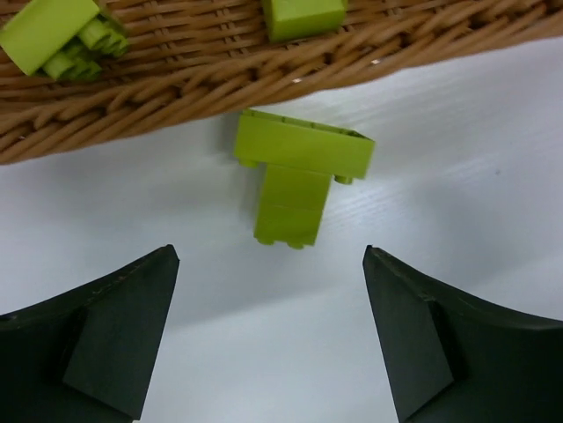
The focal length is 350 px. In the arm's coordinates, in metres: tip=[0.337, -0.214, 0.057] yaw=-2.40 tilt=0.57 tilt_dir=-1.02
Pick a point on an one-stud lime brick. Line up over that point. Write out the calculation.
One-stud lime brick: at (292, 19)
Spot straight below the gripper: (265, 234)
Error right in the image ≈ 0.013 m
Error up in the image ≈ 0.094 m
Image right, in the arm's axes = (cos(yaw), sin(yaw)) = (cos(-2.40), sin(-2.40)) = (-0.737, -0.675)
Image up, in the arm's axes = (-sin(yaw), cos(yaw)) = (0.675, -0.737)
Move = error right · image right + error up · image up = 0.013 · (-0.737, -0.675) + 0.094 · (0.675, -0.737) = (0.054, -0.078) m
Goal = tip + move = (0.337, -0.214) + (0.054, -0.078) = (0.391, -0.292) m
Length of the move = √(0.054² + (-0.078)²) = 0.095 m
Lined up already (within 0.02 m)? 0.095 ≥ 0.02, so no
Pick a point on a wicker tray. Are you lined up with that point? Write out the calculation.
Wicker tray: at (237, 70)
Spot straight below the gripper: (265, 234)
Error right in the image ≈ -0.010 m
Error up in the image ≈ 0.073 m
Image right, in the arm's axes = (cos(yaw), sin(yaw)) = (cos(-2.40), sin(-2.40)) = (-0.737, -0.675)
Image up, in the arm's axes = (-sin(yaw), cos(yaw)) = (0.675, -0.737)
Move = error right · image right + error up · image up = -0.010 · (-0.737, -0.675) + 0.073 · (0.675, -0.737) = (0.057, -0.047) m
Goal = tip + move = (0.337, -0.214) + (0.057, -0.047) = (0.394, -0.261) m
Length of the move = √(0.057² + (-0.047)²) = 0.074 m
Lined up (within 0.02 m)? 0.074 ≥ 0.02, so no
